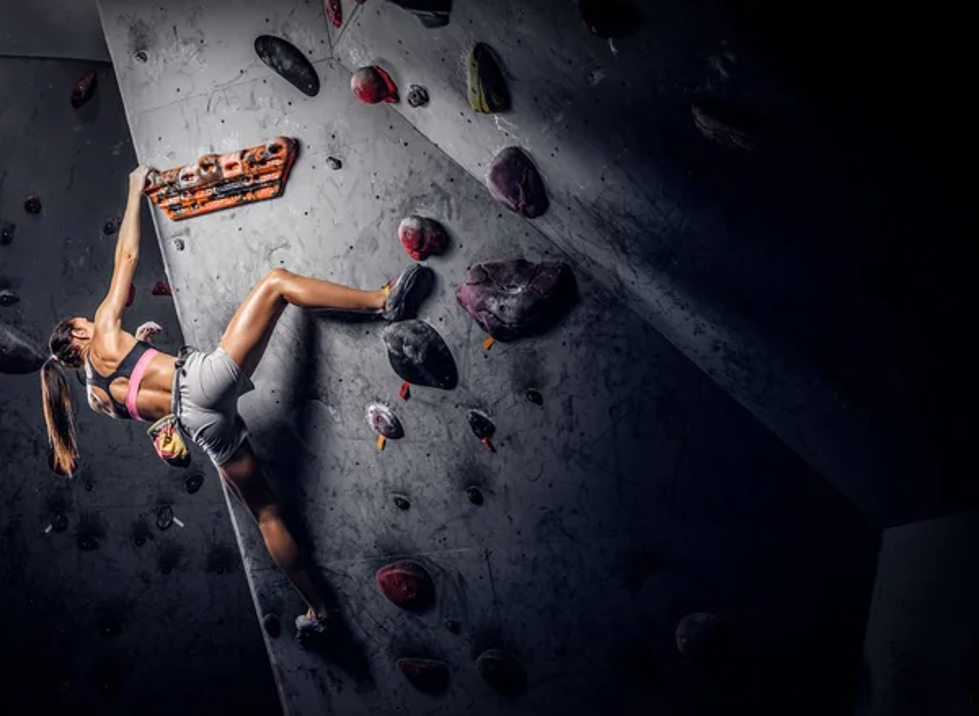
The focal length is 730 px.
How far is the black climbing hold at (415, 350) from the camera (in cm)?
269.1
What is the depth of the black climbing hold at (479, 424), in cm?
271.7
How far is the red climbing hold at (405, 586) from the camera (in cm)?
296.1
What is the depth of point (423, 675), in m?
3.045
